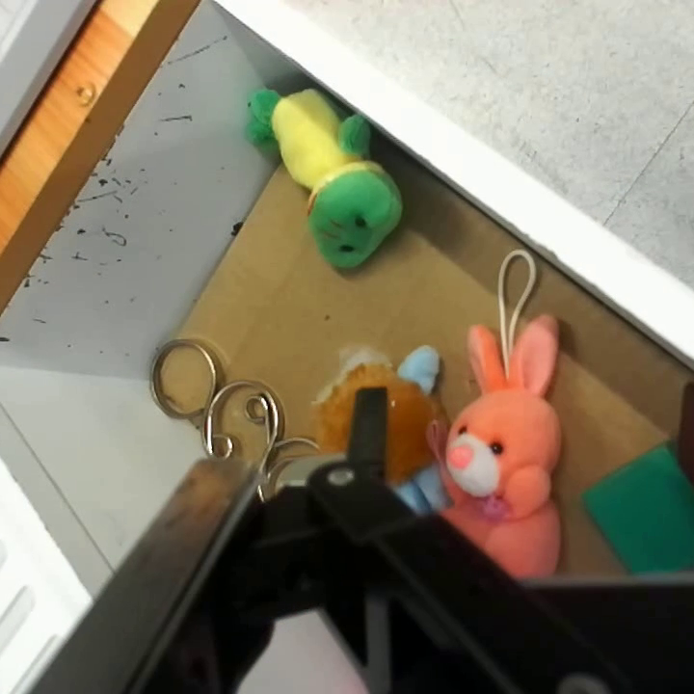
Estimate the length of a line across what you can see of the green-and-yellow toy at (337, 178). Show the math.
Real size ~ 5.8 cm
Endpoints: (286, 96), (379, 244)
Size in pixels = sqrt((379 - 286)**2 + (244 - 96)**2) = 175 px
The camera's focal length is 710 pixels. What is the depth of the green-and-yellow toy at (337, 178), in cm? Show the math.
Distance from the camera = focal length * real size / size in pixels = 710 * 5.8 / 175 = 23.5 cm
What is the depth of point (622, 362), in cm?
21.5
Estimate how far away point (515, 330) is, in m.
0.229
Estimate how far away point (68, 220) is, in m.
0.227
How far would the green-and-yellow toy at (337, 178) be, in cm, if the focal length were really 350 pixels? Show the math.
Distance from the camera = focal length * real size / size in pixels = 350 * 5.8 / 175 = 11.6 cm
